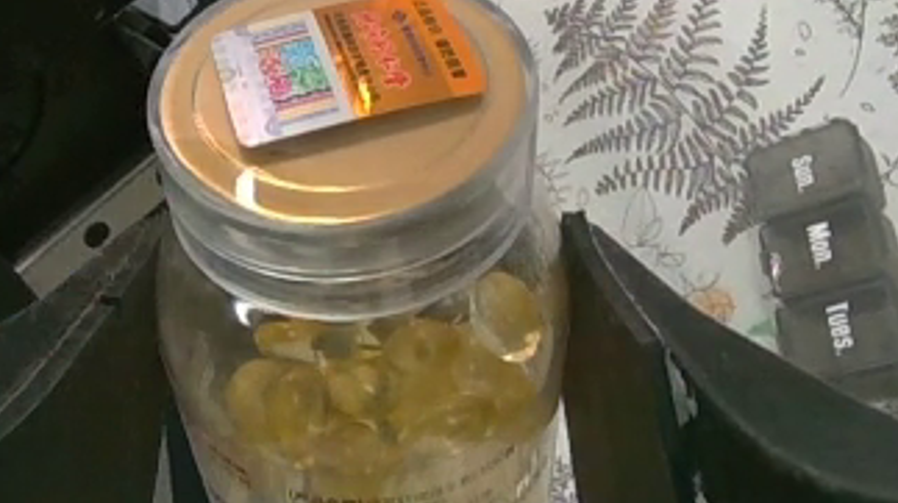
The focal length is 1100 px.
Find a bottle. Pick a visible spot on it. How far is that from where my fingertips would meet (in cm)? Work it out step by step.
Where the fingertips would meet: pixel (371, 244), depth ≈ 14.9 cm
Bottle: pixel (360, 259), depth ≈ 10.2 cm
Ahead = object depth - fingertip depth = 10.2 - 14.9 = -4.7 cm
Right of the fingertips ≈ -0.1 cm
Down from the fingertips ≈ -0.5 cm
Straight-line distance = √(ahead² + right² + down²) = √((-4.7)² + (-0.1)² + (-0.5)²) = 4.7 cm
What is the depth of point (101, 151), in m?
0.223
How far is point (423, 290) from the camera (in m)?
0.108
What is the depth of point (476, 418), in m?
0.116
